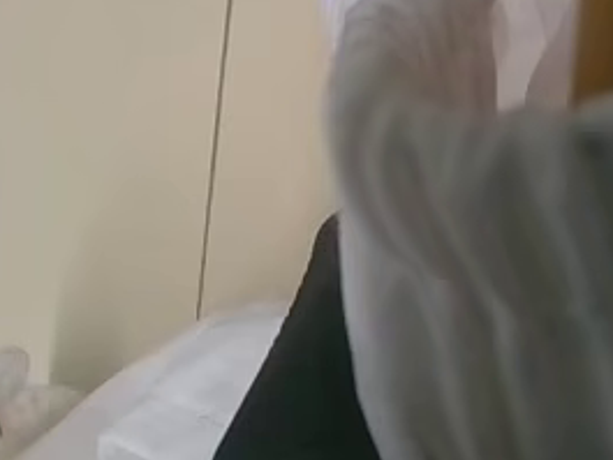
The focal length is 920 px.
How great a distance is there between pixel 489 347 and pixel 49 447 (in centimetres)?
20.4

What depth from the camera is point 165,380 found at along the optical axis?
0.24 m

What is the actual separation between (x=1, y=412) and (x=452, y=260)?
23.0 cm

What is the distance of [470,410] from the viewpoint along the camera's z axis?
73mm

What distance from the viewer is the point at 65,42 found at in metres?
0.38

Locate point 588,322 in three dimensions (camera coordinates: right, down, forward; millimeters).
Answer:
(23, 7, 73)

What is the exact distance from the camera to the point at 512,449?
2.85 inches

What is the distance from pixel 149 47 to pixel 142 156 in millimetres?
43

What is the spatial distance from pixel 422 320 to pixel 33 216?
0.33 metres

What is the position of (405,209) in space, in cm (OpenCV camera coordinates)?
(0.8, -0.2, 7.5)

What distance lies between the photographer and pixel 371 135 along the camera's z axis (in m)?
0.08

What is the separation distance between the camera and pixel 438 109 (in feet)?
0.25

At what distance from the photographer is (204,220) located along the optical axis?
319 millimetres

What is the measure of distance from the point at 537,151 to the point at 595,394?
20 mm

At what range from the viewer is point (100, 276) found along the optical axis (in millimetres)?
347

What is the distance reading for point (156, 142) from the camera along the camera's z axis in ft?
1.11

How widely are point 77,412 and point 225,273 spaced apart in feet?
0.24

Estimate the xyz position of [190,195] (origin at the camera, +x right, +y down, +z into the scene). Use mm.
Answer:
(-40, -13, 325)
